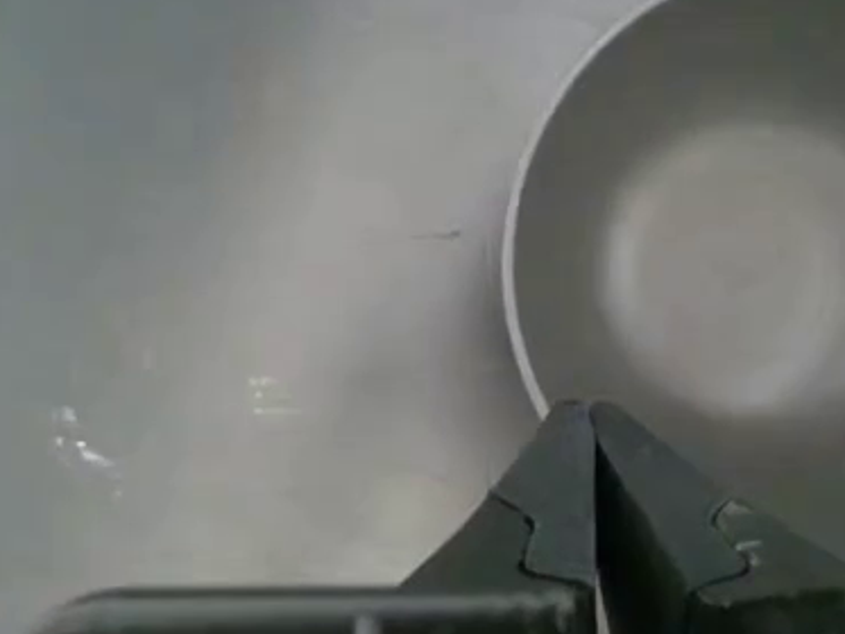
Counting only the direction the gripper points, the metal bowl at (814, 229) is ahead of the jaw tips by 0.139 metres.
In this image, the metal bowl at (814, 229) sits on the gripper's right.
